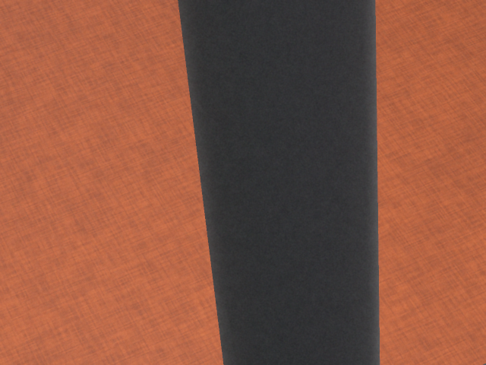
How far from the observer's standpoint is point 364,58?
0.583 metres

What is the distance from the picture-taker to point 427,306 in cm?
200.0

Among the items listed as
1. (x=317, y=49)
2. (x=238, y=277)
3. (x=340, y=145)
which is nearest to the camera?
(x=317, y=49)

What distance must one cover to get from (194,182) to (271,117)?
1567 millimetres

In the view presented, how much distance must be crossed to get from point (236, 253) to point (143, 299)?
4.526 feet

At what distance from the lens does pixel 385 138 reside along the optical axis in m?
2.197

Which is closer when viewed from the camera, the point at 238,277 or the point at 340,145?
the point at 340,145

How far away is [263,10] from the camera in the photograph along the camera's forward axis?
0.542 metres

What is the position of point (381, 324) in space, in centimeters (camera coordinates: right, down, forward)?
(19.5, 20.0, 198.1)

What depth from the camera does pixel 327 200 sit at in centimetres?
61.3

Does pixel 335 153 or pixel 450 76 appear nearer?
pixel 335 153

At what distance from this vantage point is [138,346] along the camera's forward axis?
196.0 centimetres

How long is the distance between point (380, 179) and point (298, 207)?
5.071 ft

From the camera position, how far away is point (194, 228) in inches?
82.20

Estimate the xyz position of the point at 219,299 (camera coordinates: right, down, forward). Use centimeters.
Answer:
(-1.1, 5.7, 68.5)

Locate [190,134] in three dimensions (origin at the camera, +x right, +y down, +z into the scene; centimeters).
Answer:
(-8.1, -7.4, 220.3)

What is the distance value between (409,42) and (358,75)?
5.801 ft

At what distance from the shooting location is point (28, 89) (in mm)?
2265

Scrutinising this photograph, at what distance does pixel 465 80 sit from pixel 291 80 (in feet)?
5.730

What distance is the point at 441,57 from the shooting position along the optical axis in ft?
7.562

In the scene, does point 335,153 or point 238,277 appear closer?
point 335,153

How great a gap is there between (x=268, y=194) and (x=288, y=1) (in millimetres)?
101

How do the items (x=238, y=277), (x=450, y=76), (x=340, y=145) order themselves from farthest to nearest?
(x=450, y=76)
(x=238, y=277)
(x=340, y=145)
